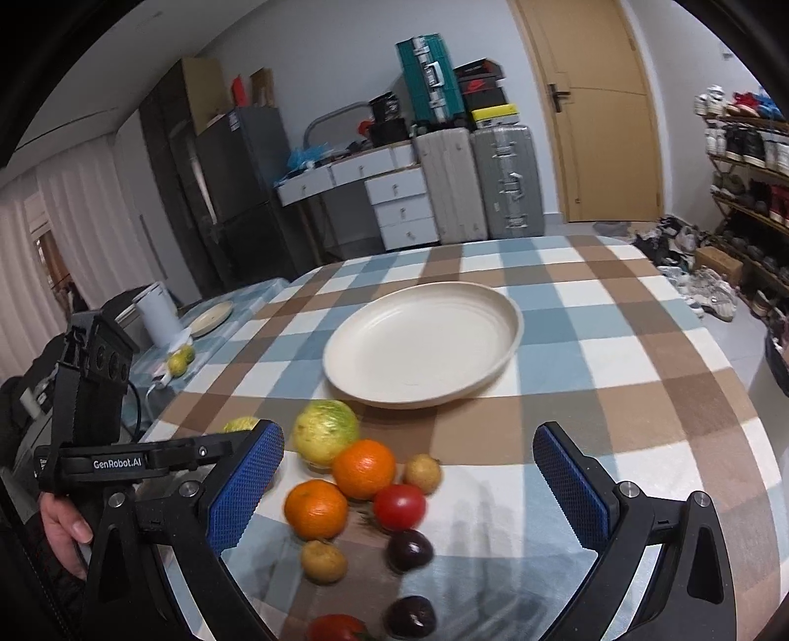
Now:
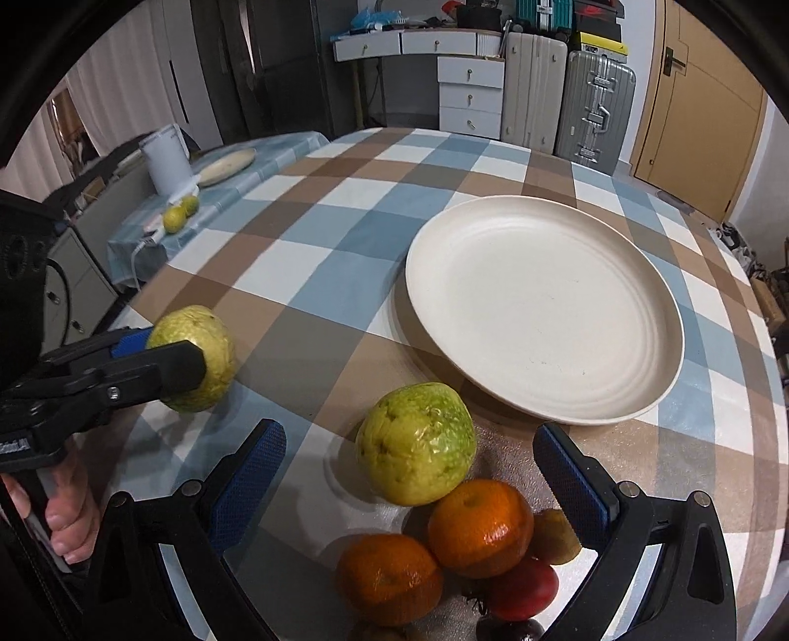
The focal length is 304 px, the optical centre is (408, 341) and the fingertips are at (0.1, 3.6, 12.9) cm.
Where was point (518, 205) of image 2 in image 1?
[401, 297]
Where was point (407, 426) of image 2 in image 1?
[309, 414]
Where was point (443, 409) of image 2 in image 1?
[328, 406]
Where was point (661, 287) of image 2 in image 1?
[508, 306]
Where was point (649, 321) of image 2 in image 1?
[504, 329]
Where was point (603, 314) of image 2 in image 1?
[465, 341]
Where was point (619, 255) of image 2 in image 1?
[478, 299]
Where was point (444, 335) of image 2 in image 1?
[348, 386]
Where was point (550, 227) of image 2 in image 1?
[425, 302]
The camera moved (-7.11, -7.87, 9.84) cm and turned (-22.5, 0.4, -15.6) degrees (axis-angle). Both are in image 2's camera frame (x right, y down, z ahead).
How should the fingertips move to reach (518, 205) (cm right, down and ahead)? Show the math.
Same point in image 1: (401, 297)
Lens distortion: too large to triangulate
Depth ~ 22.9 cm
Right of the camera ~ 9.4 cm
Down from the camera ~ -11.7 cm
From the fingertips = (right, down, depth) - fingertips = (9.4, -11.7, 22.9) - (0.1, 3.6, 12.9) = (9.3, -15.3, 10.0) cm
Between the fingers? no
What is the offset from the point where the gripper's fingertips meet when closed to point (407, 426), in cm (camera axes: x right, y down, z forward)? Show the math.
Same point in image 1: (309, 414)
Lens distortion: small
Corrected for the turn = (309, 414) rotated by (22.5, -0.4, 15.6) degrees = (307, 265)
Parallax in y = 265 - 426 = -161 px
Pixels from centre = 265 - 341 = -76 px
Depth = (focal length * move down - pixels from centre * move ahead) / parallax = (304 * (-7.87) - (-76) * 9.84) / (-161) = (-2392.48 - (-747.84)) / (-161) = -1644.64 / (-161) = 10.2 cm
Right of the camera = (x - centre x) * depth / focal length = (407 - 408) * 10.2 / 304 = 0.0 cm
Down from the camera = (y - centre y) * depth / focal length = (426 - 341) * 10.2 / 304 = 2.9 cm
From the fingertips = (right, down, depth) - fingertips = (0.0, 2.9, 10.2) - (0.1, 3.6, 12.9) = (-0.1, -0.7, -2.7) cm
Between the fingers? maybe
